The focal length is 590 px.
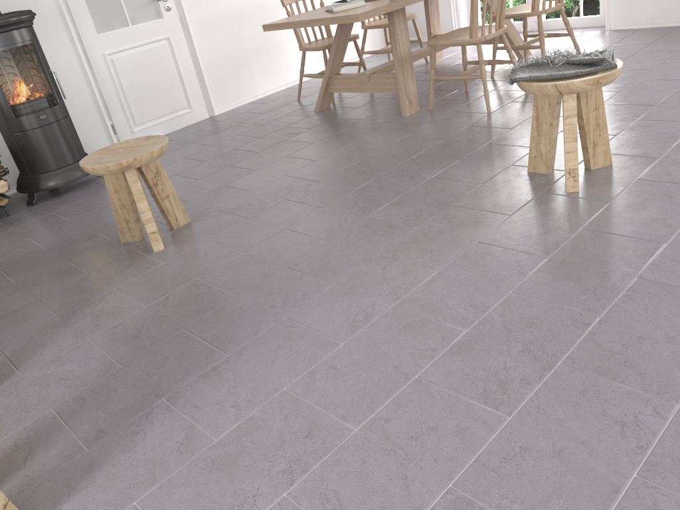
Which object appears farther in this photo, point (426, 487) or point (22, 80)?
point (22, 80)

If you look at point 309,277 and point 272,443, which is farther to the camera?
point 309,277

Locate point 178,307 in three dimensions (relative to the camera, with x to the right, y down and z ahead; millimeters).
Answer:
(-643, 210, 2343)

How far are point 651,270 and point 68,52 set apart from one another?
4.36 metres

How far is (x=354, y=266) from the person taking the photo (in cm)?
235

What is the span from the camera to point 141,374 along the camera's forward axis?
198 centimetres

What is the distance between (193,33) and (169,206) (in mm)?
2760

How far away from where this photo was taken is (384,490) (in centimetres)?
136

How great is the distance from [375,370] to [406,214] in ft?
3.58

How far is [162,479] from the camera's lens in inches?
60.5

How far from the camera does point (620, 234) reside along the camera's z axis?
216 centimetres

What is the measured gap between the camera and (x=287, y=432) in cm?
160

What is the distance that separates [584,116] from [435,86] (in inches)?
91.2

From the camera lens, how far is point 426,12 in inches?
207

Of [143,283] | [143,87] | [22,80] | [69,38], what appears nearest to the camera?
[143,283]

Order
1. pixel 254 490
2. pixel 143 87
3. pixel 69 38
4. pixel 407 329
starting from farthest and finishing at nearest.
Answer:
pixel 143 87
pixel 69 38
pixel 407 329
pixel 254 490

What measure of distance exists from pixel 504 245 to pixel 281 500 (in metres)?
1.31

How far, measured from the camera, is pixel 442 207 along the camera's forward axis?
2.68 metres

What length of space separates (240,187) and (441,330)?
1.99 m

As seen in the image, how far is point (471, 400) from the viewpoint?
1565mm

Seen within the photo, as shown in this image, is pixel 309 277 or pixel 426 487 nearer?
pixel 426 487

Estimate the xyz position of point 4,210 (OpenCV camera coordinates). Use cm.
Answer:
(-234, -31, 411)

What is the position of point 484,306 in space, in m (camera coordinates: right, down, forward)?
(0.47, 0.17, 1.93)
